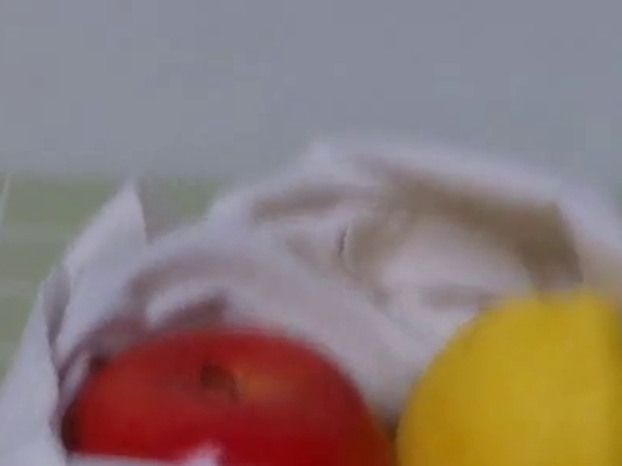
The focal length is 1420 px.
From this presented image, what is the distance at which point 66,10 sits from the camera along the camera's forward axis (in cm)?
53.7

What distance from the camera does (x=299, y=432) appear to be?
306mm

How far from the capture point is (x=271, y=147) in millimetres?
569

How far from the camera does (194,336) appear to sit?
332 millimetres

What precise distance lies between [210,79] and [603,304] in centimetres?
25.5

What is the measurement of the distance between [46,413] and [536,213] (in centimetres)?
14.0

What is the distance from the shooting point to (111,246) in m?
0.361

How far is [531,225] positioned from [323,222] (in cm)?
5.6

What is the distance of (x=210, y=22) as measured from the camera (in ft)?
1.786

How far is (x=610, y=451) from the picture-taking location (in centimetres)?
30.7

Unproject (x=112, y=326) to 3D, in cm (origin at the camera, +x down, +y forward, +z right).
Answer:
(2.2, 33.9, -4.7)

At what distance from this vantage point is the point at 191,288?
1.167ft

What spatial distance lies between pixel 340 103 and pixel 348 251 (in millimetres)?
187

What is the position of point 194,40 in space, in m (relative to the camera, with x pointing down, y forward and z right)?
(-0.073, 0.547, -0.044)

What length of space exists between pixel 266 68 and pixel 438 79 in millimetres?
68

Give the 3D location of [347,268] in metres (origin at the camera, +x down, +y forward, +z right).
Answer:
(0.010, 0.385, 0.010)

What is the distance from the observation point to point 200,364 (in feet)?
1.041

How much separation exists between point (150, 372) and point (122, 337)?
0.027m
